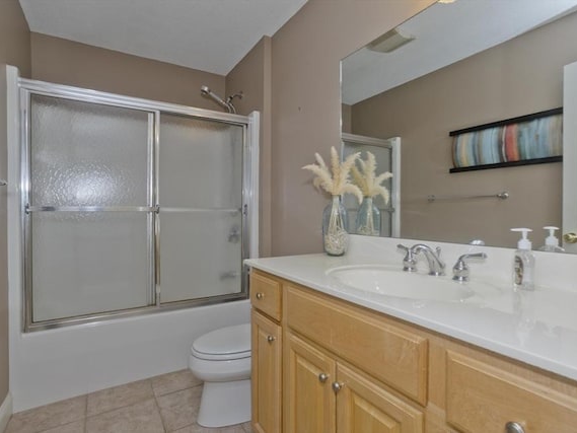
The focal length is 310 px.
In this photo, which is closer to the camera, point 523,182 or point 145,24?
point 523,182

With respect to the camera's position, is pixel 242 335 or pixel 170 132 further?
pixel 170 132

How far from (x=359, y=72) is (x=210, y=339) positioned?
158 cm

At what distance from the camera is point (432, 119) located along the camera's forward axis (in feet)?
4.16

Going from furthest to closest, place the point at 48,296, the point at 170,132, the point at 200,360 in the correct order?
1. the point at 170,132
2. the point at 48,296
3. the point at 200,360

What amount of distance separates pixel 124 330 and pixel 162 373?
0.39 meters

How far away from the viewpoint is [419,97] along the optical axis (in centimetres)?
132

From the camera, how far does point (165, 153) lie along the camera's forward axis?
2.22 meters

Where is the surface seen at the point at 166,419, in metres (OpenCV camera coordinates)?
(-0.62, 1.04, 1.60)

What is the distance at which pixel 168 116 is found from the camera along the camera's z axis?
2194 millimetres

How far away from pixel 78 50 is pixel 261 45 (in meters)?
1.39

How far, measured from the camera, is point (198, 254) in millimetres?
2349

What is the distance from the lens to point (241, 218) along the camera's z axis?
8.02 ft

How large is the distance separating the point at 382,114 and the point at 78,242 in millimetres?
1949

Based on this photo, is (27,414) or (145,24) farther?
(145,24)

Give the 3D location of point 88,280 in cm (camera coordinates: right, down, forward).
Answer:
(-127, 41, 200)

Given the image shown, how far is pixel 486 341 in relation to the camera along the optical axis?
530 millimetres

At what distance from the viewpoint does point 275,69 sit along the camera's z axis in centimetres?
220

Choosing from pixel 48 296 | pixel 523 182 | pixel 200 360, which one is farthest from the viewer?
pixel 48 296

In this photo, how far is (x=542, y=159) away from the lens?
36.9 inches

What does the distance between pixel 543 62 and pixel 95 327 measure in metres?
2.41

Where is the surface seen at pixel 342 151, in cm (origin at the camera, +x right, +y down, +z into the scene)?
(29, -35, 166)

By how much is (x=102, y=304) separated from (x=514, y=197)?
2262mm
